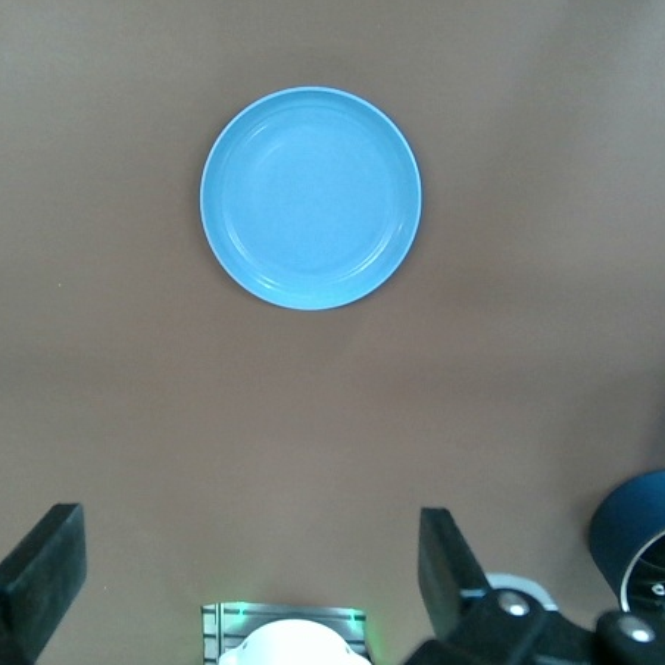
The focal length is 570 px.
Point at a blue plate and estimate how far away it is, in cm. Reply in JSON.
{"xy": [312, 186], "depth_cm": 52.8}
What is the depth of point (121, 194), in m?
0.539
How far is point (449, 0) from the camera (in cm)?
48.3
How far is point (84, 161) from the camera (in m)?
0.530
